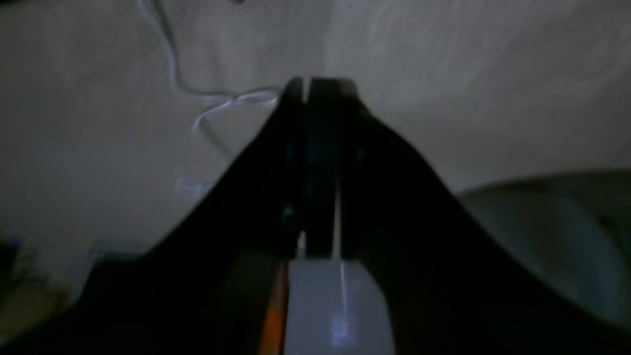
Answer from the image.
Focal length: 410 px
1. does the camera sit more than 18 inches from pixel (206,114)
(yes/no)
Yes
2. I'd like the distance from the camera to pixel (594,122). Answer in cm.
~87.2 centimetres
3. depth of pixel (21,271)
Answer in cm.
~166.0 centimetres
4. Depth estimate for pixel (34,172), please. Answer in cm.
~109.2 centimetres
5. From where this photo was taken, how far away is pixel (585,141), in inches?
~36.4 inches
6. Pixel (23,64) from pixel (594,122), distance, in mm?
~1177 millimetres
